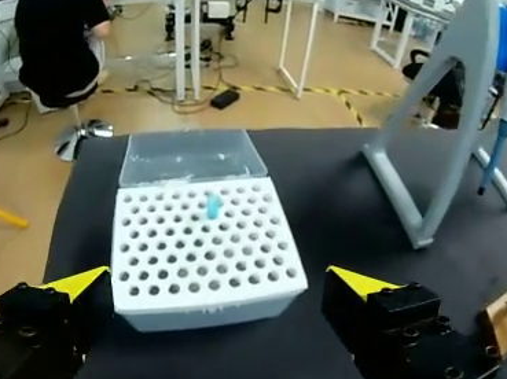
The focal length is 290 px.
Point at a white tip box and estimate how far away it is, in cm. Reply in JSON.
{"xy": [204, 247], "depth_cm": 19.6}
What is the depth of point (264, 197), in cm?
23.5
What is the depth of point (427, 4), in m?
2.359
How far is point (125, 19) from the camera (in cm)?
332.2
